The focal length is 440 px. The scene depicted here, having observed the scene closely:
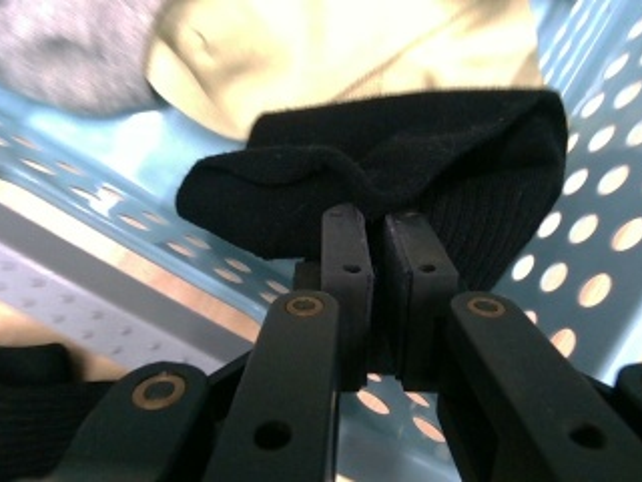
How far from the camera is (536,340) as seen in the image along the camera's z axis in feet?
0.213

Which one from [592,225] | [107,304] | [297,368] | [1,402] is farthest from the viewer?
[1,402]

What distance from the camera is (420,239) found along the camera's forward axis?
0.310ft

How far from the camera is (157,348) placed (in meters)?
0.085

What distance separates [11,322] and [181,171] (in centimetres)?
8.7

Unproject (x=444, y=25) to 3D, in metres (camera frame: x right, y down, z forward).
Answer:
(0.044, -0.077, 0.154)

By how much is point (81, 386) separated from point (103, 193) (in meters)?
0.072

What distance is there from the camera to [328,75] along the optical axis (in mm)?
156

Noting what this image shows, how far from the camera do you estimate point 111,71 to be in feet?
0.468

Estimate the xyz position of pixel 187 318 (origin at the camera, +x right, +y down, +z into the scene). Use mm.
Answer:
(-28, 16, 93)

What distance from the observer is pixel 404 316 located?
0.084m

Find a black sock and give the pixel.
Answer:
(388, 197)

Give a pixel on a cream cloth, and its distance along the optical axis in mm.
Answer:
(338, 51), 154 mm

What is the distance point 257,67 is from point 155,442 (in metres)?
0.134

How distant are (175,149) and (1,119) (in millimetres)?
54

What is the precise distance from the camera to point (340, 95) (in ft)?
0.514

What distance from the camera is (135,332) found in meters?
0.084

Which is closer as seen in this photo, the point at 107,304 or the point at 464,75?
the point at 107,304

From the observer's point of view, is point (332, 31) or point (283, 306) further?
point (332, 31)
